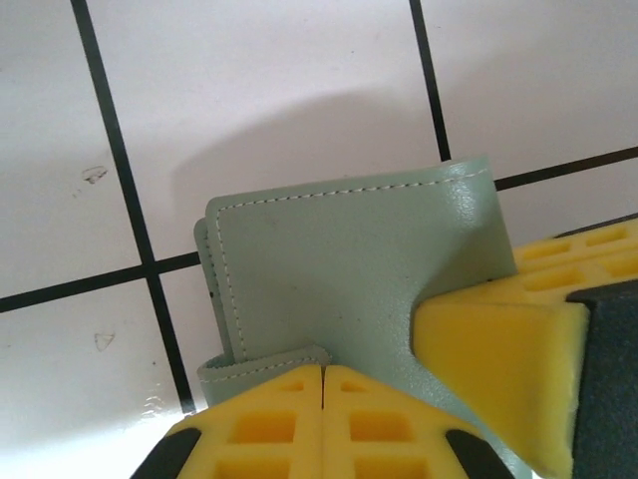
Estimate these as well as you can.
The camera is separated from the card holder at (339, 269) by 0.100m.
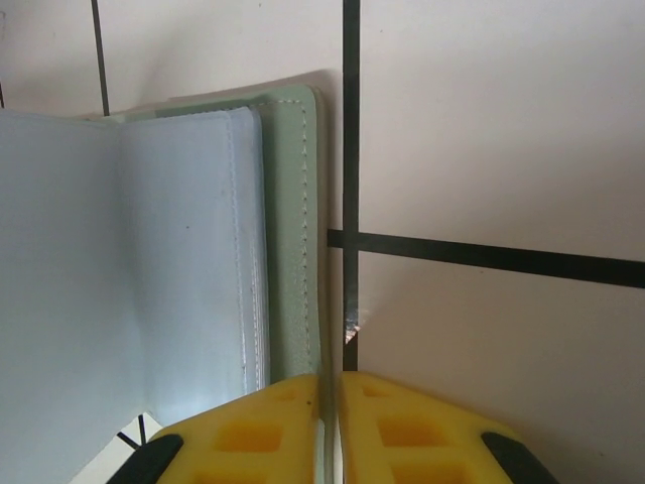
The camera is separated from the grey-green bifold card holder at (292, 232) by 0.089m.
